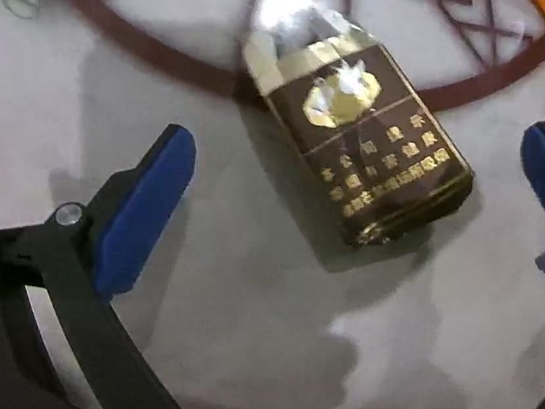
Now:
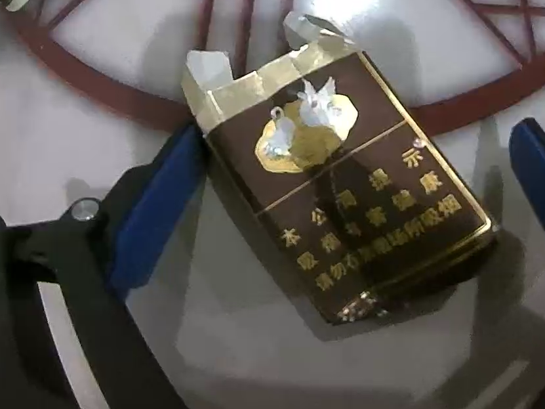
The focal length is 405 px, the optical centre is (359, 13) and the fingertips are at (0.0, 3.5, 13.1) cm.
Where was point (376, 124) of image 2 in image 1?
[392, 96]
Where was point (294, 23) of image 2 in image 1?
[328, 17]
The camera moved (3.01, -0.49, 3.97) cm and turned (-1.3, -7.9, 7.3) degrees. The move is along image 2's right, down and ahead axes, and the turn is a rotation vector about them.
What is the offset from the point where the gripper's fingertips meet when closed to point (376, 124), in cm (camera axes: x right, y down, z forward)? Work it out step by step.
Match in image 1: (392, 96)
Lens distortion: small
Without the rotation = (392, 96) rotated by (1.3, 7.9, -7.3) degrees = (459, 80)
Parallax in x = 459 - 376 = 83 px
Pixels from centre = 459 - 359 = 100 px
Depth = (focal length × move right - pixels from centre × move ahead) / parallax = (405 × 3.01 - 100 × 3.97) / 83 = (1219.05 - 397) / 83 = 822.05 / 83 = 9.9 cm
Right of the camera = (x - centre x) × depth / focal length = (376 - 359) × 9.9 / 405 = 0.4 cm
Down from the camera = (y - centre y) × depth / focal length = (124 - 13) × 9.9 / 405 = 2.7 cm
From the fingertips = (right, down, depth) - fingertips = (0.4, 2.7, 9.9) - (0.0, 3.5, 13.1) = (0.4, -0.8, -3.2) cm
If I closed now, would that point be between the fingertips? maybe
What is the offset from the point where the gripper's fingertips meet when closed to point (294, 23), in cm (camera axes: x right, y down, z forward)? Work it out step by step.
Match in image 1: (328, 17)
Lens distortion: small
Without the rotation = (328, 17) rotated by (1.3, 7.9, -7.3) degrees = (384, 8)
Parallax in x = 384 - 294 = 90 px
Pixels from centre = 384 - 359 = 25 px
Depth = (focal length × move right - pixels from centre × move ahead) / parallax = (405 × 3.01 - 25 × 3.97) / 90 = (1219.05 - 99.25) / 90 = 1119.8 / 90 = 12.4 cm
Right of the camera = (x - centre x) × depth / focal length = (294 - 359) × 12.4 / 405 = -2.0 cm
Down from the camera = (y - centre y) × depth / focal length = (23 - 13) × 12.4 / 405 = 0.3 cm
From the fingertips = (right, down, depth) - fingertips = (-2.0, 0.3, 12.4) - (0.0, 3.5, 13.1) = (-2.0, -3.2, -0.7) cm
If I closed now, would that point be between the fingertips? no
